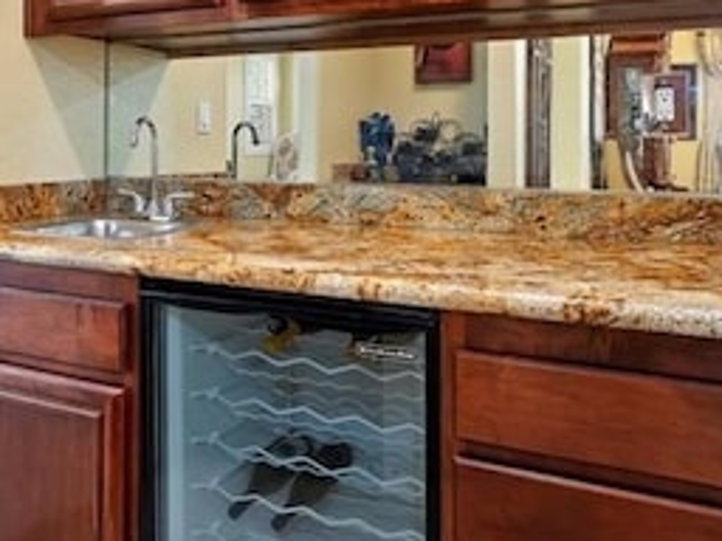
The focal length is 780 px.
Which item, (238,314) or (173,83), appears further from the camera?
(173,83)

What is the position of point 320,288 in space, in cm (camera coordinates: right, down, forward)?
(-7, 2, 137)

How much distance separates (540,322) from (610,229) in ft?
2.11

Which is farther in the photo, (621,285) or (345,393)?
(345,393)

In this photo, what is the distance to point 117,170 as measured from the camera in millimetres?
2384

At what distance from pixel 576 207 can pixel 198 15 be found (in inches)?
39.4

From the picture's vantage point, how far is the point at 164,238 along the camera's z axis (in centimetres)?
189

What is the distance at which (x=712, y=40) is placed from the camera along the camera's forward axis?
1.66 m

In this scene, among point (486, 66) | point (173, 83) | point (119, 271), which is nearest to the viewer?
point (119, 271)

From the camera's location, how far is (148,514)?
5.27 ft

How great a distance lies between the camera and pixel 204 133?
7.68ft

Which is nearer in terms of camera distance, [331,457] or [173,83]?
[331,457]

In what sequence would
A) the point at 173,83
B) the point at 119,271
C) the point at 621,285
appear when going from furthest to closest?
the point at 173,83
the point at 119,271
the point at 621,285

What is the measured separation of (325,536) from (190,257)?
0.65m

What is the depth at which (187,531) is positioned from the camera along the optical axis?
169 cm

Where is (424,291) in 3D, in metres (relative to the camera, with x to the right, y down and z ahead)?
(0.10, 0.02, 1.28)

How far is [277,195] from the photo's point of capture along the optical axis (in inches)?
85.3

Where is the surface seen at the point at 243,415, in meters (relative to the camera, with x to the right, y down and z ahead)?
(-0.25, 0.30, 1.73)

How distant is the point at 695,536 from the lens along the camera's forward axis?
3.84 ft

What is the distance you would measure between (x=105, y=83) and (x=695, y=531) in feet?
6.37

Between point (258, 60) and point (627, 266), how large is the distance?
4.02ft

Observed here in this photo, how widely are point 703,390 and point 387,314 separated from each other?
0.48 meters

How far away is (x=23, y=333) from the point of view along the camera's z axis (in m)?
1.70
